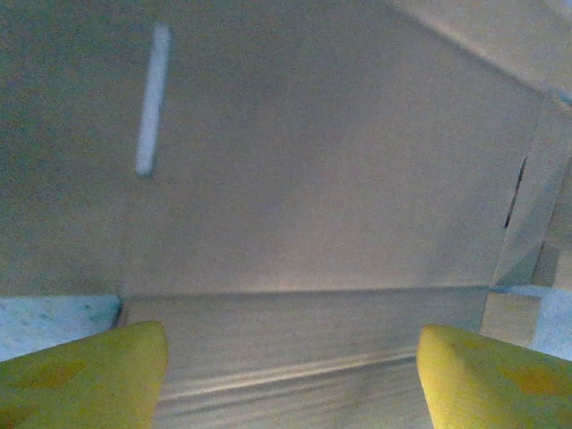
| pixel (363, 239) depth value (millimetres) | 205 |
| Distance (pixel (444, 15), pixel (46, 122)) (millimetres) | 210 |
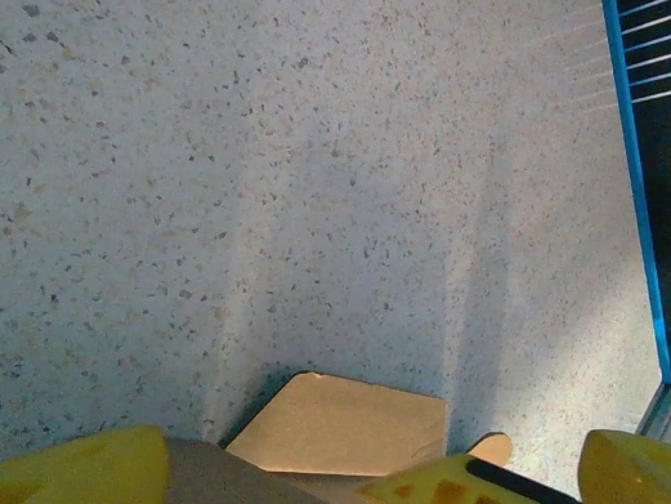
| pixel (43, 494) depth value (millimetres) | 67 |
| Distance (pixel (223, 428), pixel (614, 409)) (millimetres) | 426 |
